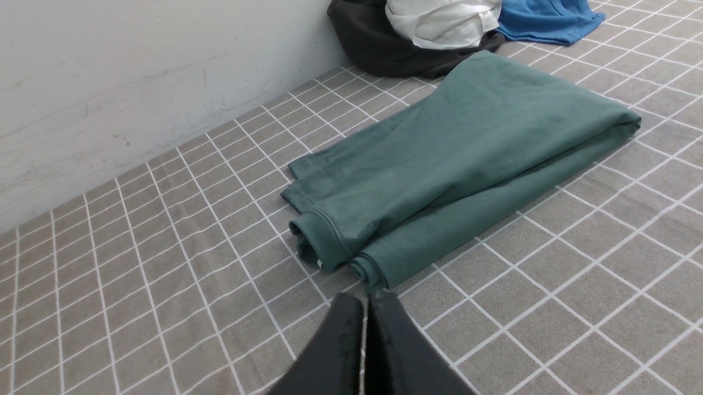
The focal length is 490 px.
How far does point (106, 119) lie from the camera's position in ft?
2.22

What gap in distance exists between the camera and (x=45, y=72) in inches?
24.08

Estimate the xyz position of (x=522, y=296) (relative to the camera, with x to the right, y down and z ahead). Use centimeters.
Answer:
(13.2, 7.3, 39.3)

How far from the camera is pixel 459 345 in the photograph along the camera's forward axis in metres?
0.38

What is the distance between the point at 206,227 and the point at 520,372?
1.240ft

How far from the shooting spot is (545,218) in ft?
1.46

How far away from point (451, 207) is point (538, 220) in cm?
7.8

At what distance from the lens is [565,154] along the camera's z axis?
0.47 meters

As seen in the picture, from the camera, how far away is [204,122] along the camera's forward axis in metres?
0.75

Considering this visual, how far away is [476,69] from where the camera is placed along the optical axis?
59.9cm

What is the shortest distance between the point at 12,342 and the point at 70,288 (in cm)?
7.4

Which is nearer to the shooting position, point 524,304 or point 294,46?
point 524,304

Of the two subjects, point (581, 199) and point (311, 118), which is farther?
point (311, 118)

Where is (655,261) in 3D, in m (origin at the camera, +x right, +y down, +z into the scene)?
(0.233, 0.045, 0.385)

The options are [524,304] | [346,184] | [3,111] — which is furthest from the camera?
[3,111]

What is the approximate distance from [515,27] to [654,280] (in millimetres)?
453

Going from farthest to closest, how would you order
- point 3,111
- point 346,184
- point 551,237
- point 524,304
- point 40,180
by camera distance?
point 40,180, point 3,111, point 346,184, point 551,237, point 524,304

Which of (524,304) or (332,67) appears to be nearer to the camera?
(524,304)

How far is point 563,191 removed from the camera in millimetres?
464

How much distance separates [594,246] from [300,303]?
255mm

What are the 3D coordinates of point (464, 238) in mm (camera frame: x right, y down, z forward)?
(98, 31, 440)

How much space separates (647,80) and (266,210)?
0.45 meters

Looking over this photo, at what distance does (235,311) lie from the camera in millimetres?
463
